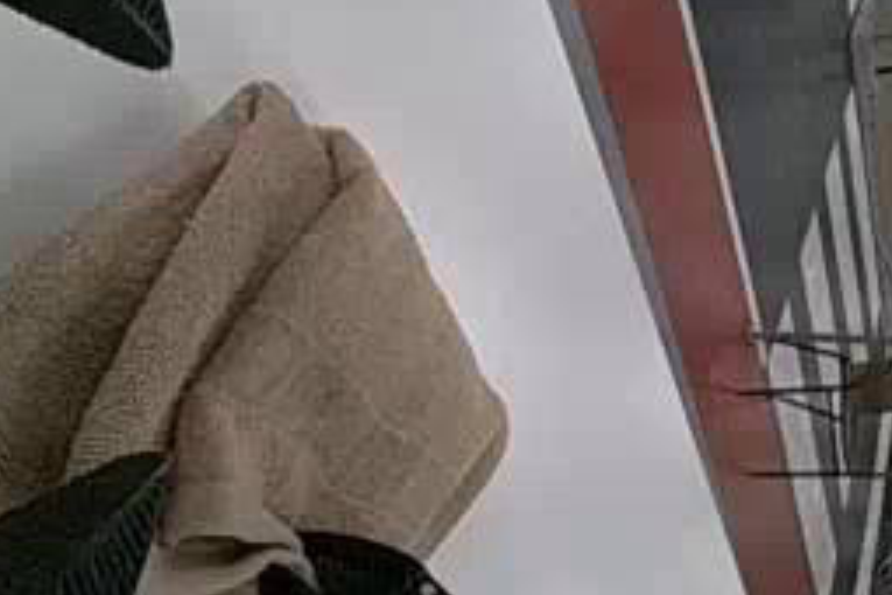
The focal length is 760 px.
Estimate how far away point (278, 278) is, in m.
0.257
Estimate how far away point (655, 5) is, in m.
2.774
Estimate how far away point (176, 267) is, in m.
0.233
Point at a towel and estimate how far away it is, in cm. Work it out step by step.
Location: (222, 330)
Edges: (25, 260), (261, 573)
Apparent span = sqrt((261 - 25)^2 + (573 - 260)^2) = 392 px
Actual span: about 12.3 cm
Distance from the camera = focal length * actual span / apparent span = 760 * 12.3 / 392 = 23.8 cm
